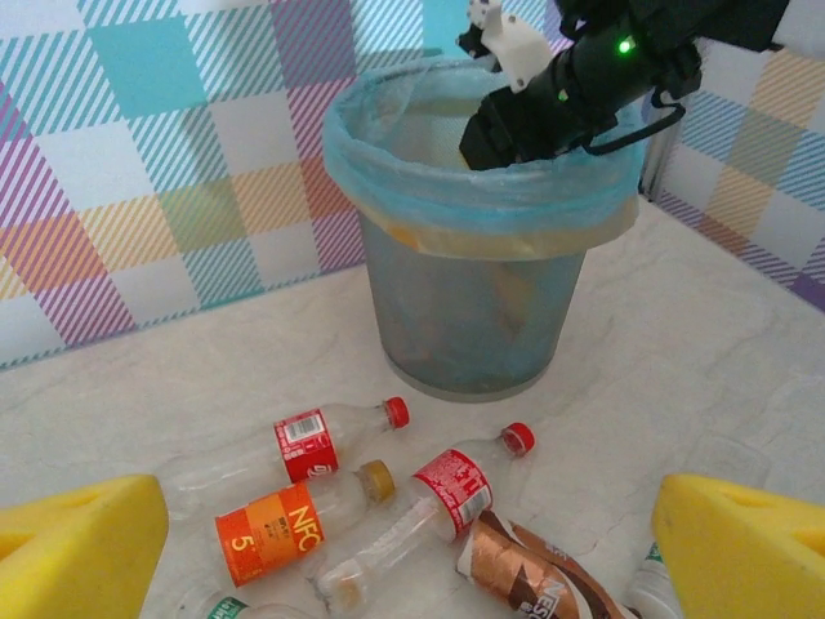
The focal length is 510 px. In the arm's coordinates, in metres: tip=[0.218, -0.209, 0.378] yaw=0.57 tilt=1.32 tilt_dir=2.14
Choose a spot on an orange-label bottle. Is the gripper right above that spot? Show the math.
Orange-label bottle: at (272, 531)
Going straight down, the gripper lands: below the picture
Error right in the picture ~ -0.110 m
Error up in the picture ~ 0.144 m
Picture right, in the arm's axes = (cos(yaw), sin(yaw)) = (cos(0.57), sin(0.57)) = (0.842, 0.540)
Picture up, in the arm's axes = (-sin(yaw), cos(yaw)) = (-0.540, 0.842)
Move = error right * picture right + error up * picture up = -0.110 * (0.842, 0.540) + 0.144 * (-0.540, 0.842) = (-0.170, 0.062) m
Target = tip + move = (0.218, -0.209) + (-0.170, 0.062) = (0.048, -0.147) m
Length of the move = sqrt((-0.170)**2 + 0.062**2) = 0.181 m
Lined up (within 0.02 m)? 0.181 >= 0.02, so no
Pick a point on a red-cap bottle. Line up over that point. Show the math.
Red-cap bottle: at (451, 493)
Going straight down, the gripper lands: below the picture
Error right in the picture ~ 0.034 m
Error up in the picture ~ 0.173 m
Picture right, in the arm's axes = (cos(yaw), sin(yaw)) = (cos(0.57), sin(0.57)) = (0.842, 0.540)
Picture up, in the arm's axes = (-sin(yaw), cos(yaw)) = (-0.540, 0.842)
Move = error right * picture right + error up * picture up = 0.034 * (0.842, 0.540) + 0.173 * (-0.540, 0.842) = (-0.065, 0.164) m
Target = tip + move = (0.218, -0.209) + (-0.065, 0.164) = (0.153, -0.045) m
Length of the move = sqrt((-0.065)**2 + 0.164**2) = 0.176 m
Lined up already (within 0.02 m)? 0.176 >= 0.02, so no
